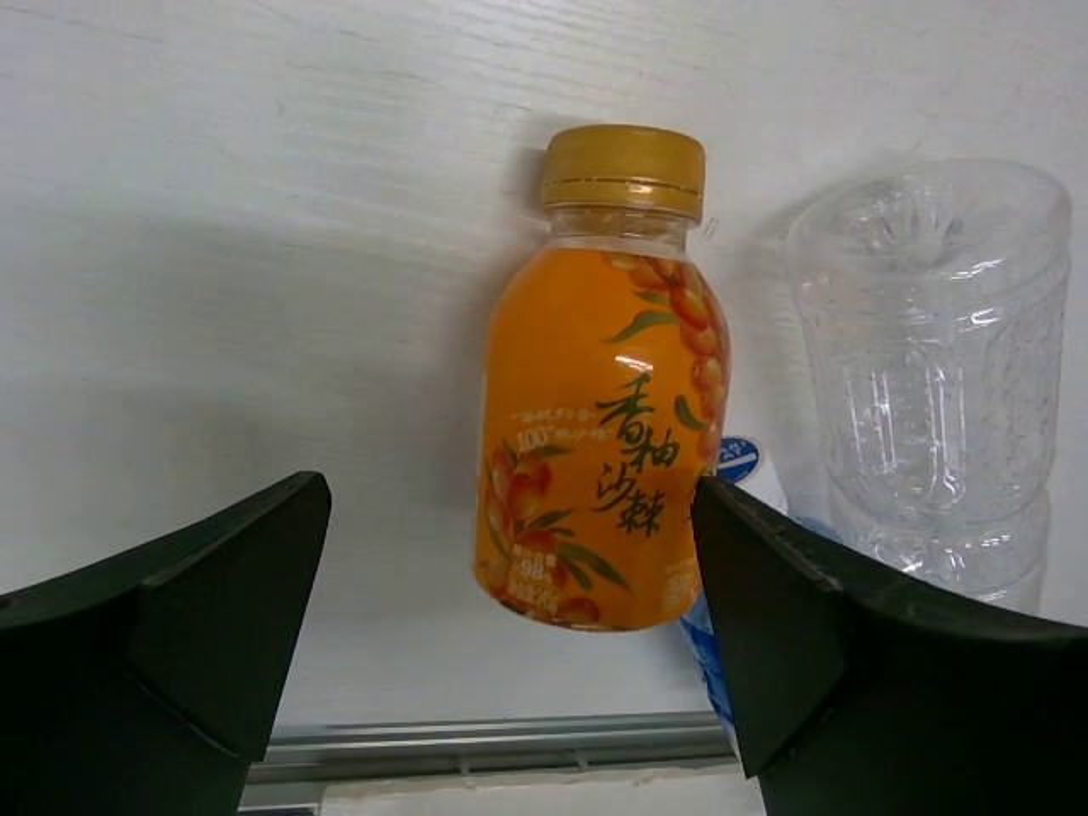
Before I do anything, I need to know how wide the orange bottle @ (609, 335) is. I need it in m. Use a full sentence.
A grasp on the orange bottle @ (609, 335) requires a jaw opening of about 0.057 m.
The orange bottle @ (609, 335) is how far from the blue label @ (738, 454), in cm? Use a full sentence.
The vector from the blue label @ (738, 454) to the orange bottle @ (609, 335) has a length of 7.5 cm.
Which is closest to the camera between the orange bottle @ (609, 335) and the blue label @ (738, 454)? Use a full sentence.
Measured from the camera, the closer of the orange bottle @ (609, 335) and the blue label @ (738, 454) is the orange bottle.
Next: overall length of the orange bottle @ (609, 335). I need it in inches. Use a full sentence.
The longest measurement of the orange bottle @ (609, 335) is around 4.5 in.
